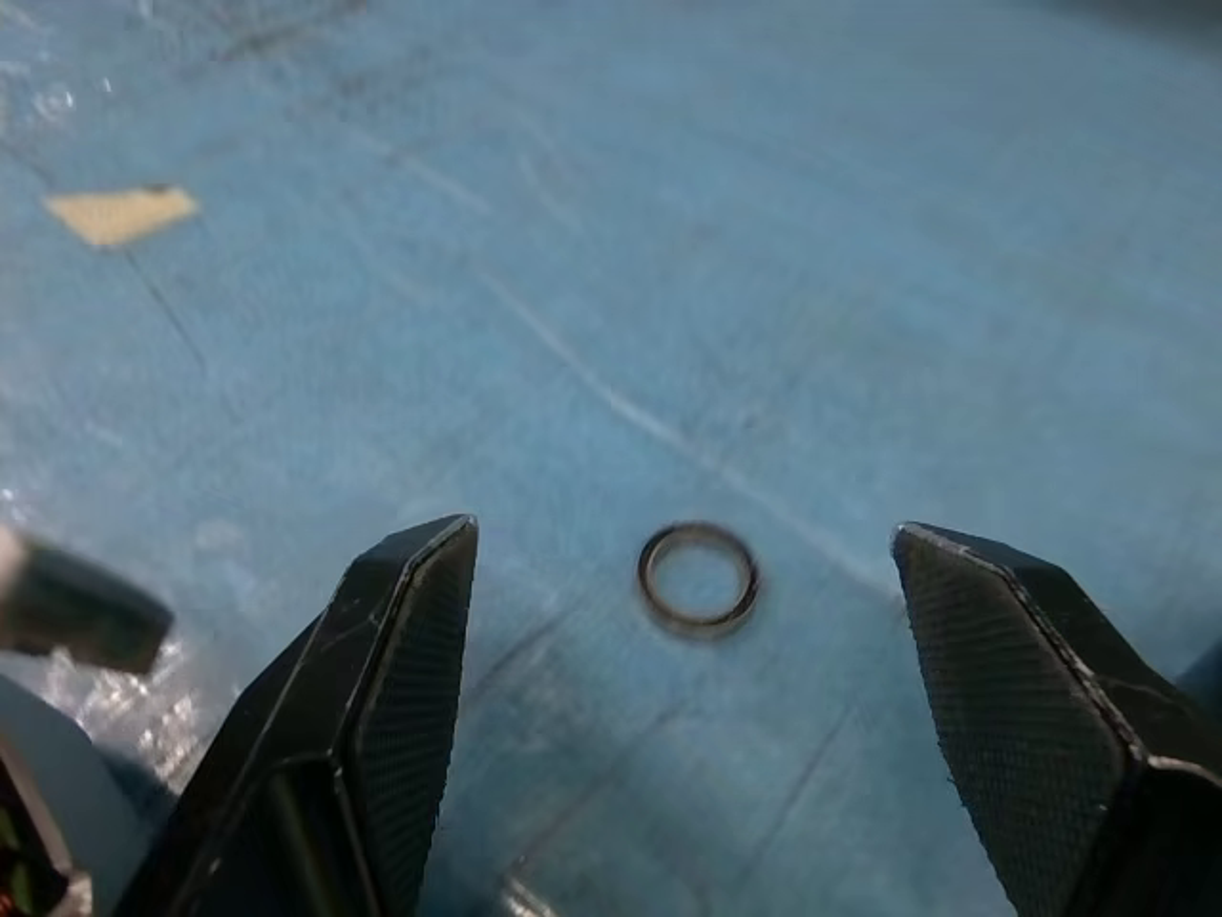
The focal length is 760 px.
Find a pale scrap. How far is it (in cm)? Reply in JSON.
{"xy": [121, 214], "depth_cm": 18.6}
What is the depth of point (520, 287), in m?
0.175
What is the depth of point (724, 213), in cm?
19.5
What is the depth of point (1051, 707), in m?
0.068
